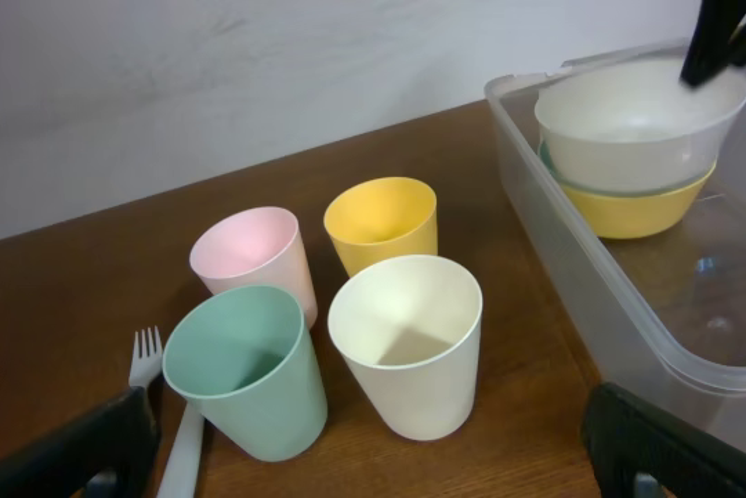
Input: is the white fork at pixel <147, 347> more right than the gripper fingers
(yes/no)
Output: no
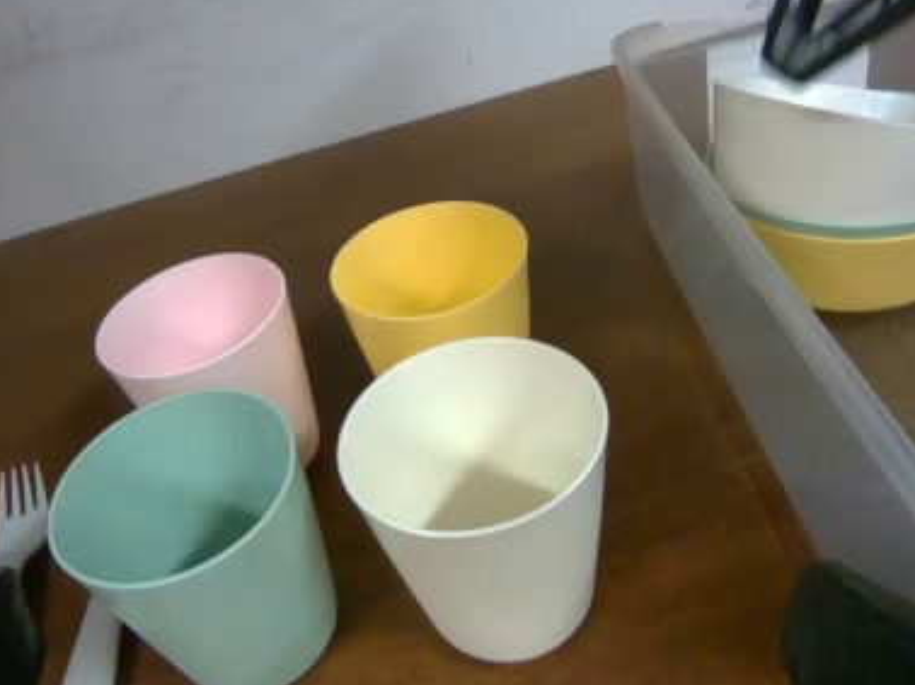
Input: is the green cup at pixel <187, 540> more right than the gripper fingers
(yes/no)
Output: no
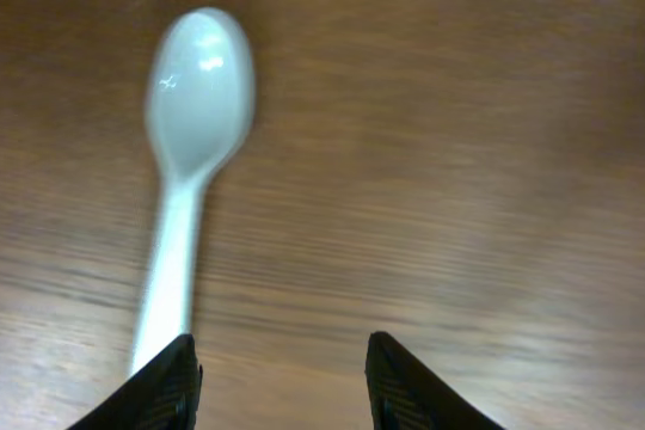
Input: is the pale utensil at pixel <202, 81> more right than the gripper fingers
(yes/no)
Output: no
